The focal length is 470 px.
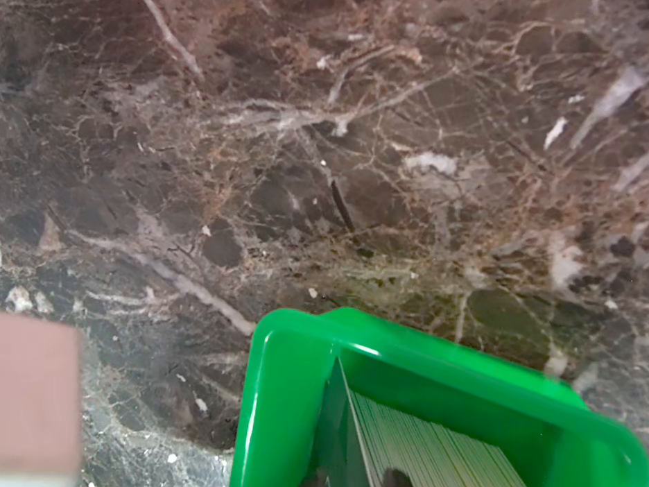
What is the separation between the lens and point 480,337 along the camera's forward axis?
0.466 feet

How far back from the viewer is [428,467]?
0.392 ft

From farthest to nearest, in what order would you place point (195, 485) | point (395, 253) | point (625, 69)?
point (195, 485)
point (395, 253)
point (625, 69)

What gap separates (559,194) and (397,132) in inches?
1.97

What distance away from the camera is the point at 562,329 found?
0.436 feet

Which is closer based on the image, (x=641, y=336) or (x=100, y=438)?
(x=641, y=336)

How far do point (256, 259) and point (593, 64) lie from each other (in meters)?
0.119

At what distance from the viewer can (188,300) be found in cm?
18.2

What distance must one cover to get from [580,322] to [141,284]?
15.8 centimetres

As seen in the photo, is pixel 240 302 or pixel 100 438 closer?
pixel 240 302

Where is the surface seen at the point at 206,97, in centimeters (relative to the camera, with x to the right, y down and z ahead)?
(-4.1, -4.8, 16.7)

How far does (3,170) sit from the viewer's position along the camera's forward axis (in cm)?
21.0

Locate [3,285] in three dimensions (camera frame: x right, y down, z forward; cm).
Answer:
(-14.5, 1.8, 22.1)

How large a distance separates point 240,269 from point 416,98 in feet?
0.272

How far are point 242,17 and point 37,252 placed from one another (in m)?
0.133

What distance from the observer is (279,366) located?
12.7 cm

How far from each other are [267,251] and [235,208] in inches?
0.73

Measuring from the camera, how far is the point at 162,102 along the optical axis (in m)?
0.174

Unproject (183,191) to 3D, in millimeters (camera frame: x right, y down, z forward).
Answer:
(-52, -18, 176)

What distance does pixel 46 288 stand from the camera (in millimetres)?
211

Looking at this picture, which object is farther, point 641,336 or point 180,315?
point 180,315

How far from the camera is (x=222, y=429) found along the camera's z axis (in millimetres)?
185

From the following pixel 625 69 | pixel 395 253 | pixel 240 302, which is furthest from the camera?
pixel 240 302
